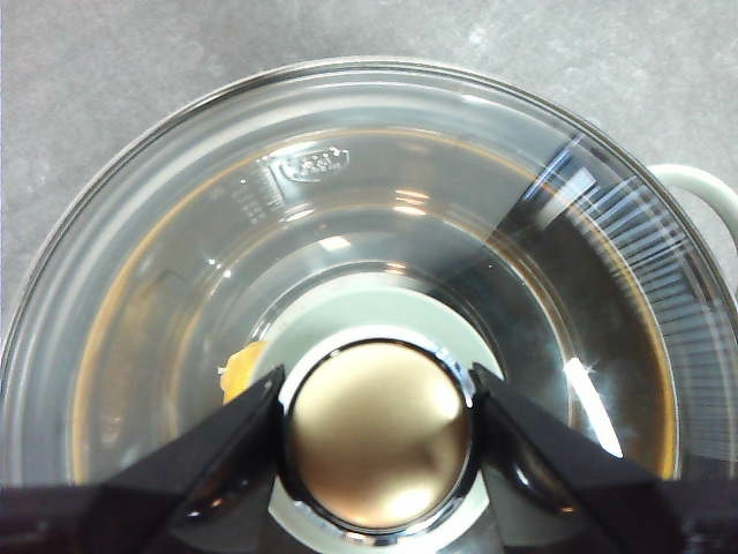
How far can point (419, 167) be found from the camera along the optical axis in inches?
8.10

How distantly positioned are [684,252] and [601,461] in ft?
0.404

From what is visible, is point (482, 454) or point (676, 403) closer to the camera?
point (482, 454)

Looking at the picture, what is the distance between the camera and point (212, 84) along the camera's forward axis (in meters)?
0.342

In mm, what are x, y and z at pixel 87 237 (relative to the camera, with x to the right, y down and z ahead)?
(-95, -13, 172)

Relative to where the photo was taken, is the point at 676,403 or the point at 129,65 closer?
the point at 676,403

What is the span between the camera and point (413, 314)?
0.462ft

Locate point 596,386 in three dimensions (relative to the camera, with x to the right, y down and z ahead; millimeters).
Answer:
(82, 41, 198)

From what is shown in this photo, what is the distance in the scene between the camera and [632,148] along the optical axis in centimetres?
33.8

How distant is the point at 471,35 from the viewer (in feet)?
1.147

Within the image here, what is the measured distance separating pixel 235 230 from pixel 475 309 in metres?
0.101

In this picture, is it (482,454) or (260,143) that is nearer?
(482,454)

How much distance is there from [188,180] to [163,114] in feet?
0.607

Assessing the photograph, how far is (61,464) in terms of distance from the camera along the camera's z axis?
172 mm

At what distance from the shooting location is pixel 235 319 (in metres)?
0.206

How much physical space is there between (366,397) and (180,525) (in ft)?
0.148

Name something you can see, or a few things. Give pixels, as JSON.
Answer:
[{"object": "corn", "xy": [240, 372]}, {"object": "glass", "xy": [461, 208]}]

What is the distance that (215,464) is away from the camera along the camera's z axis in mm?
99
